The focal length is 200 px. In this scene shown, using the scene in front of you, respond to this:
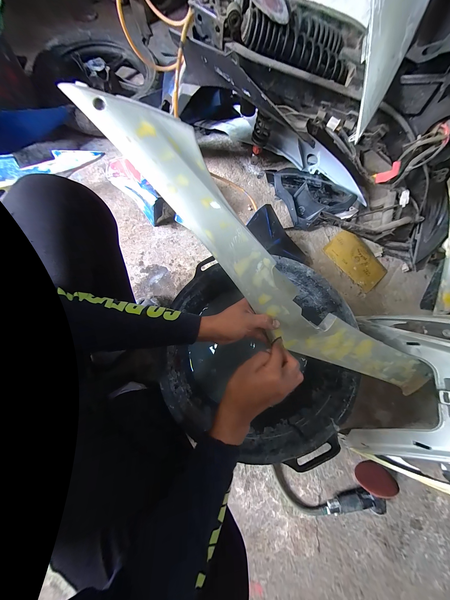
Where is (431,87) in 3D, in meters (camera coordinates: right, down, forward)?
(0.365, -0.376, 0.346)

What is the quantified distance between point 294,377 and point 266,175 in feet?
2.548

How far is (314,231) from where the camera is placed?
762 mm

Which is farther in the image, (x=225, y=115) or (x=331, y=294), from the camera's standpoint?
(x=225, y=115)

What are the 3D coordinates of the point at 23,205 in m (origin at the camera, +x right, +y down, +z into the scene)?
(-0.264, -0.124, 0.256)

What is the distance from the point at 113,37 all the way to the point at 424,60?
3.483 ft

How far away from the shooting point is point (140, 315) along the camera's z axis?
1.025 feet

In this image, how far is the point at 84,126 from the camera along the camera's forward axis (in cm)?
70.4

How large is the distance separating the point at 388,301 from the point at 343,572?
78.9 cm

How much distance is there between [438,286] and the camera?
64.6cm

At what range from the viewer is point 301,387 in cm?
55.2

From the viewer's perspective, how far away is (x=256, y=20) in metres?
0.354

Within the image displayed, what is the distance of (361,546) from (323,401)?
18.23 inches

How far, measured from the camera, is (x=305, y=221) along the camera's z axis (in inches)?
28.38

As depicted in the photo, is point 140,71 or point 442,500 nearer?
point 442,500

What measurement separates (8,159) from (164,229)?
0.454 metres

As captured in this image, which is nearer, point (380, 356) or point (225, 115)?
point (380, 356)

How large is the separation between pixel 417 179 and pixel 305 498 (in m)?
0.889

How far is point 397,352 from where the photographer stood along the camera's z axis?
411 millimetres

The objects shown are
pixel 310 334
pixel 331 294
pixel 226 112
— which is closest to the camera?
pixel 310 334

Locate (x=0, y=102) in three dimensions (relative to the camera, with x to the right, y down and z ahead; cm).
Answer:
(-67.6, -59.3, 58.9)

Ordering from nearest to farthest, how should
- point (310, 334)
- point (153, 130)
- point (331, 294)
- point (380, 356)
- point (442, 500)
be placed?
point (153, 130), point (310, 334), point (380, 356), point (331, 294), point (442, 500)

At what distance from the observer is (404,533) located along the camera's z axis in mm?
543
